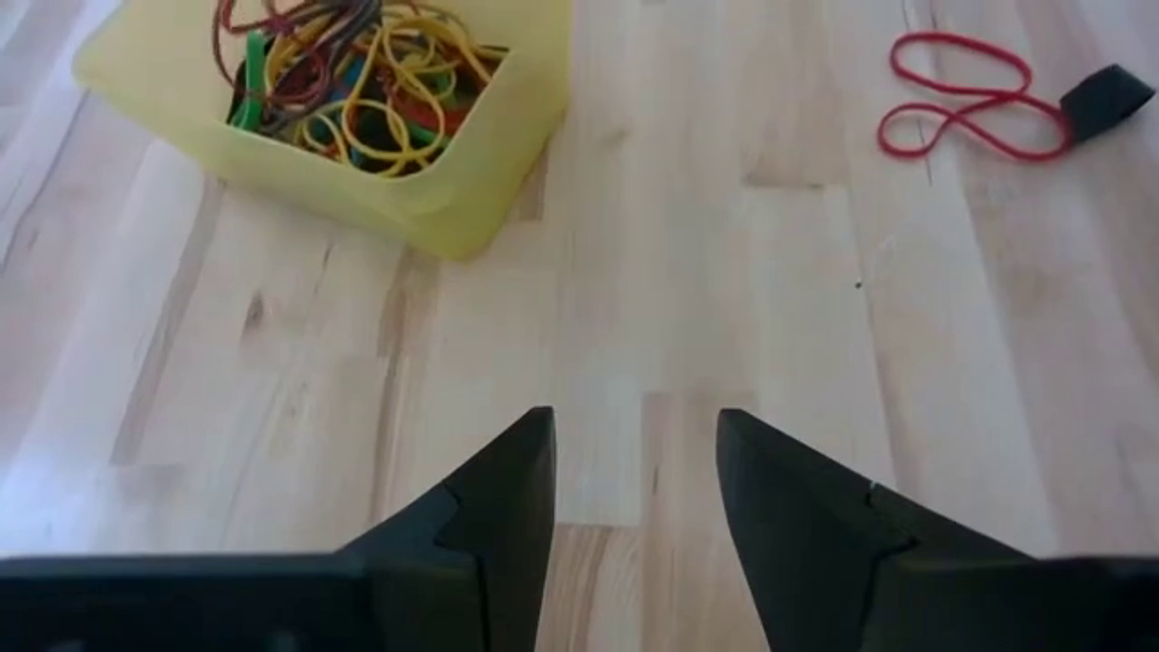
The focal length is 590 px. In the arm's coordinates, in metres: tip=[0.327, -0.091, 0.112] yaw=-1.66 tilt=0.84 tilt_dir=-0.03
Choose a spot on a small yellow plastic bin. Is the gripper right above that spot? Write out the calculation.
Small yellow plastic bin: pixel (142, 62)
Going straight down, the gripper lands at: (637, 530)
Offset right in the image ≈ -0.237 m
Offset up in the image ≈ 0.222 m
Image right, in the arm's axes = (cos(yaw), sin(yaw)) = (cos(-1.66), sin(-1.66)) = (-0.089, -0.996)
Image up, in the arm's axes = (-sin(yaw), cos(yaw)) = (0.996, -0.089)
Move = offset right * image right + offset up * image up = -0.237 * (-0.089, -0.996) + 0.222 * (0.996, -0.089) = (0.242, 0.216) m
Goal = tip + move = (0.327, -0.091) + (0.242, 0.216) = (0.569, 0.125) m
Distance to move = sqrt(0.242^2 + 0.216^2) = 0.324 m
Lined up (within 0.02 m)? 0.324 >= 0.02, so no
